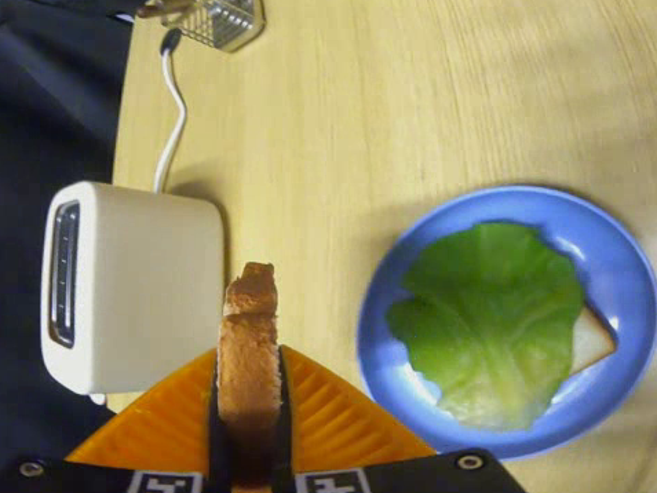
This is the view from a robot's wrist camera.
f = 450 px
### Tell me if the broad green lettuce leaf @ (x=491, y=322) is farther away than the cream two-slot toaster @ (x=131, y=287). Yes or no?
No

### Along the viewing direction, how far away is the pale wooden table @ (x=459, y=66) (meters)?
Approximately 0.319m.

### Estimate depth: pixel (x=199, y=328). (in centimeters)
Close to 41.5cm.

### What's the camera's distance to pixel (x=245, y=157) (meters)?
Roughly 0.466m from the viewpoint.

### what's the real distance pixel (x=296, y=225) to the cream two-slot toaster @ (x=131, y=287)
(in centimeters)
That's roughly 16.2cm.

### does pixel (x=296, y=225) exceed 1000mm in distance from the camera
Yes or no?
No

